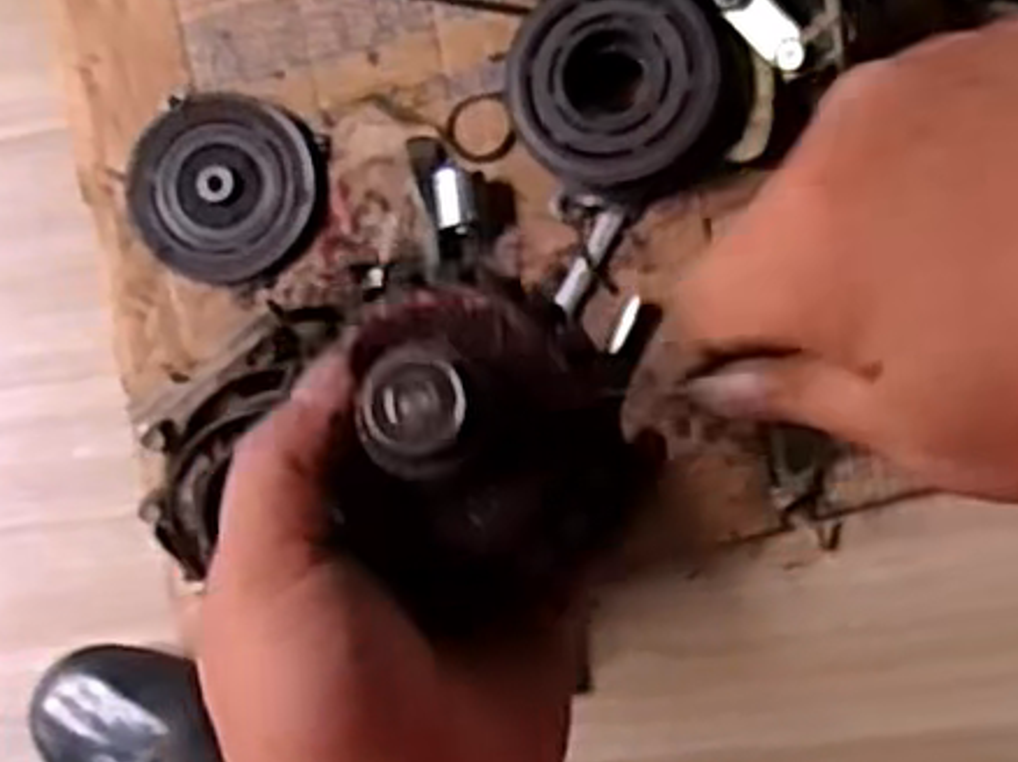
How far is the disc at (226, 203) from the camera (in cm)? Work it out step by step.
Edge pixels: (123, 192), (329, 192)
Real size ≈ 11.4 cm
Size in the image = 329 - 123 = 206 px
Focal length ≈ 1510 px
Distance = focal length · real size / size in the image = 1510 · 11.4 / 206 = 83.6 cm
